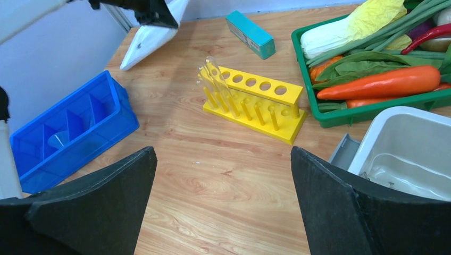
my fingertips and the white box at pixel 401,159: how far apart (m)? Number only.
0.329
